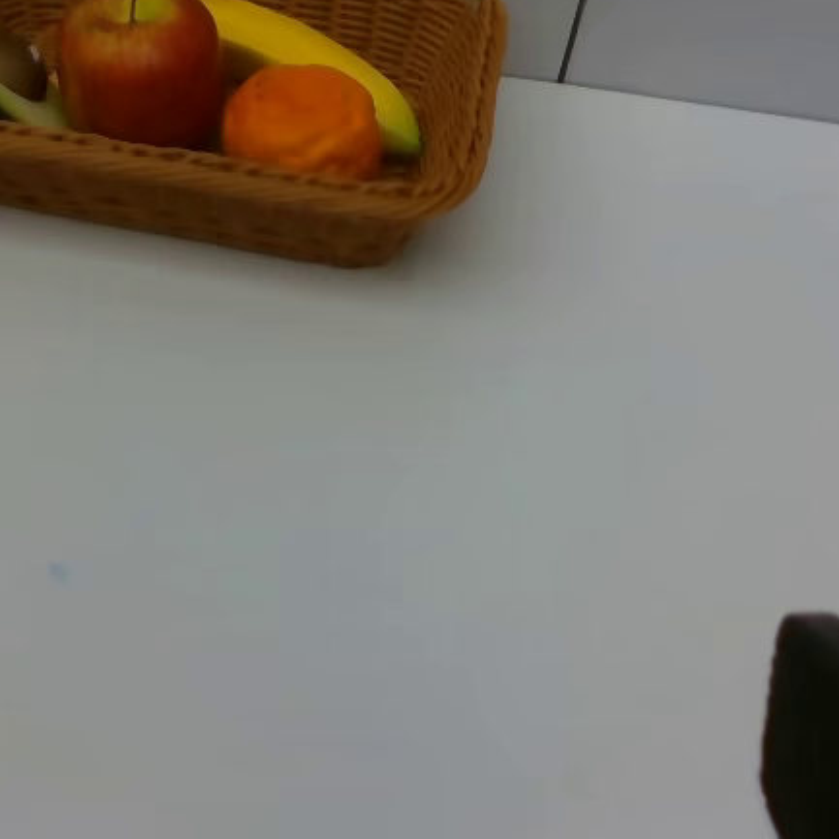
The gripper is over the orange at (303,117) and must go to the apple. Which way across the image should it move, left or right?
left
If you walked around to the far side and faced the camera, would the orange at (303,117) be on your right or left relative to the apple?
left
